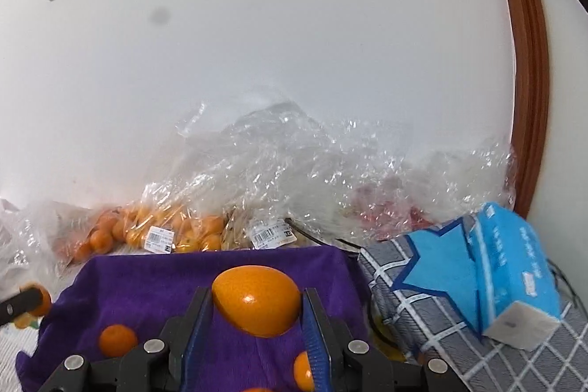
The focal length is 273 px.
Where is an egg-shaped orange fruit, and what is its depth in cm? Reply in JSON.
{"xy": [257, 300], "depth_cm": 10.5}
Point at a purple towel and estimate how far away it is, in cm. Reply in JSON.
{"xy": [145, 291], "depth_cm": 31.7}
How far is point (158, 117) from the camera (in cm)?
38.8
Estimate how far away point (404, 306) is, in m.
0.20
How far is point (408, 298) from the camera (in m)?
0.20
